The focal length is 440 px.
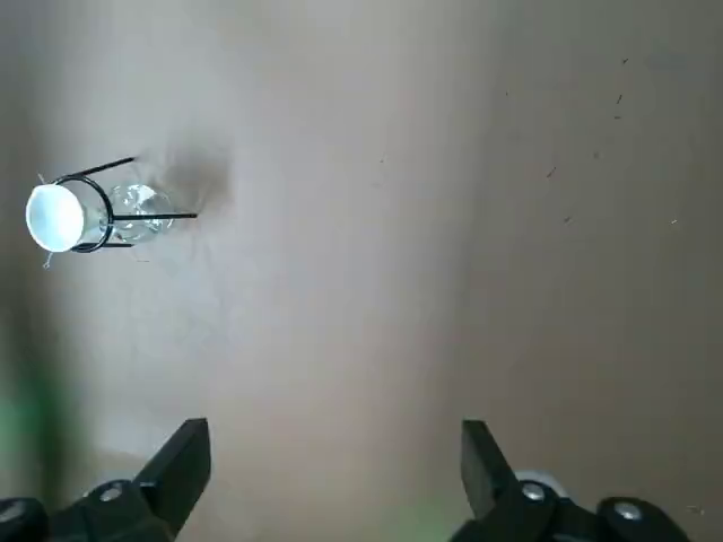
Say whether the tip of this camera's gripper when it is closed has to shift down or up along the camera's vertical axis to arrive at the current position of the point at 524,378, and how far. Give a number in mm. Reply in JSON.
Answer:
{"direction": "down", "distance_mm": 80}

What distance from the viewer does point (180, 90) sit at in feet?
1.771

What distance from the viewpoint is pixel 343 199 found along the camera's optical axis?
0.538 meters

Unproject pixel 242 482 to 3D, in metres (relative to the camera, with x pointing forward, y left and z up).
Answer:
(0.656, 0.182, -0.317)

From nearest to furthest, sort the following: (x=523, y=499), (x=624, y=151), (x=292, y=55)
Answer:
(x=523, y=499) → (x=624, y=151) → (x=292, y=55)

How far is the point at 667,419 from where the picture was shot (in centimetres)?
53.5

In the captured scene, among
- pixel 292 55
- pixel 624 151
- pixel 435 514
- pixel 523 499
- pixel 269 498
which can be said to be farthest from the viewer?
pixel 269 498

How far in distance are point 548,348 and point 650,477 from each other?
218 millimetres

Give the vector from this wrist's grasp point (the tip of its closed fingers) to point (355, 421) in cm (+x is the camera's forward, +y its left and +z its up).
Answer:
(44.7, 0.2, -15.1)

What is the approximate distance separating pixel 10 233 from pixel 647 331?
2.825 feet

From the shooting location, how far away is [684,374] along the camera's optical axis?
20.46 inches

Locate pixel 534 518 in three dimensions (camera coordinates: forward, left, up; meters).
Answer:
(0.088, -0.035, -0.050)

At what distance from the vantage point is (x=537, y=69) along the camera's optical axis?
1.552 ft

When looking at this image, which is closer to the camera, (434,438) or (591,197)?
(591,197)

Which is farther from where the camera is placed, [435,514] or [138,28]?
[435,514]

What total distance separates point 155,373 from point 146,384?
0.026 metres

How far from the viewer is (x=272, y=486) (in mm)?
648

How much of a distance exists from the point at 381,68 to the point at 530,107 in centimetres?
17.3

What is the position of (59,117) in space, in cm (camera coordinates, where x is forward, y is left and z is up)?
(57.3, 40.1, 20.5)

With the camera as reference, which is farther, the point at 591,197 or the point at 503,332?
the point at 503,332

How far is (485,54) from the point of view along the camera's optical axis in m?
0.478

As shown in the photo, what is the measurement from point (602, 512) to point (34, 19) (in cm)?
75.0

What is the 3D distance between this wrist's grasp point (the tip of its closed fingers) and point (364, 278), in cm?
40.3

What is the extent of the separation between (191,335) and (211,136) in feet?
0.899

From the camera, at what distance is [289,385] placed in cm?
60.7

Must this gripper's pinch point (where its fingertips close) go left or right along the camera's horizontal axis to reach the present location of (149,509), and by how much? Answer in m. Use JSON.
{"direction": "left", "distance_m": 0.039}

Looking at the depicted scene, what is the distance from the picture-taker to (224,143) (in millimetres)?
546
